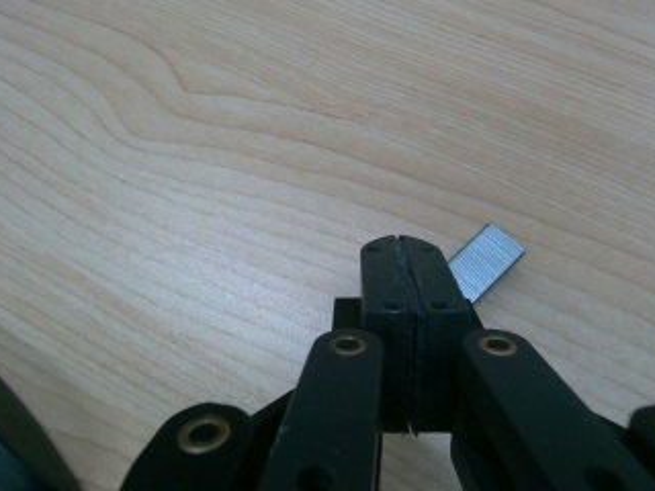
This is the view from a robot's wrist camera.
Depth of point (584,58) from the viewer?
15.5 centimetres

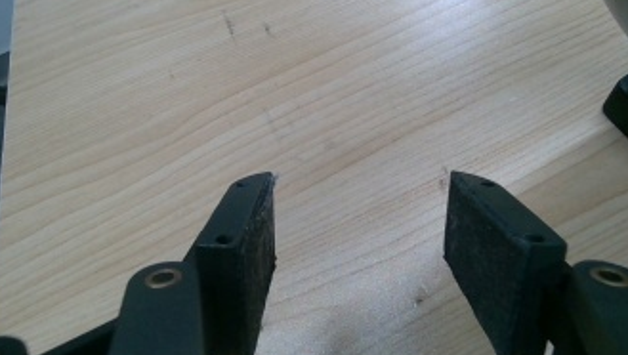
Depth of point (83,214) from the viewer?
20.1 centimetres

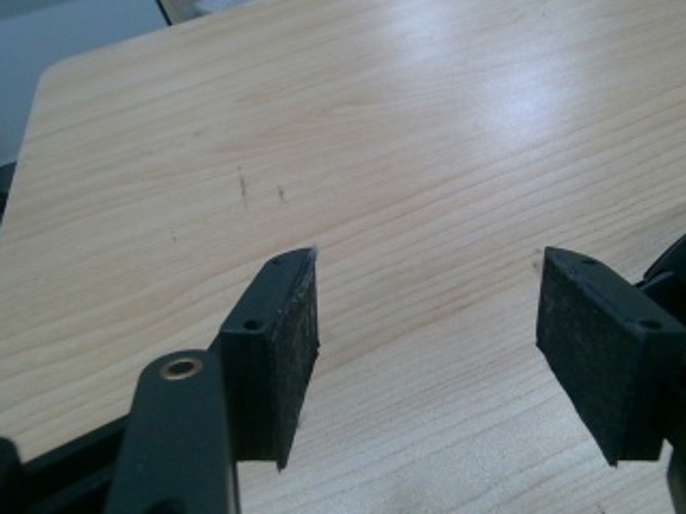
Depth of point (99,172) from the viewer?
32.1 centimetres

